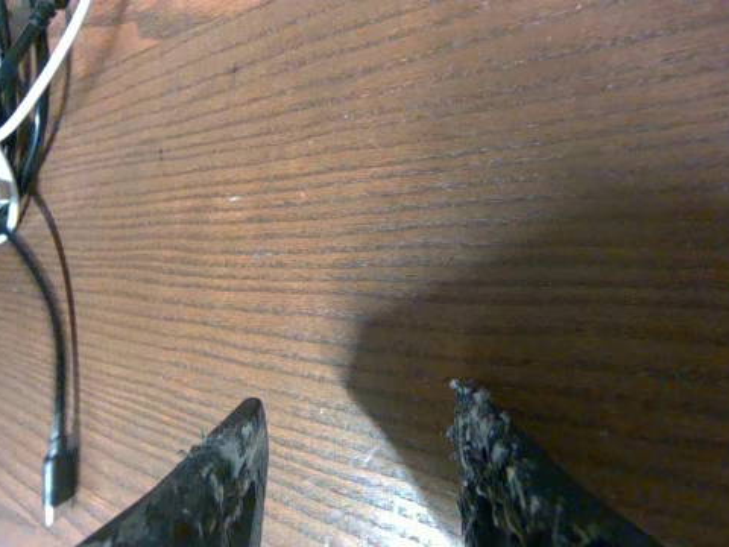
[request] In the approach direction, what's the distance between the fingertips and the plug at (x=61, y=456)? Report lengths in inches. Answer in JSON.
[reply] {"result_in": 2.7}
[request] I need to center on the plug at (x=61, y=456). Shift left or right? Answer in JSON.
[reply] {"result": "left"}
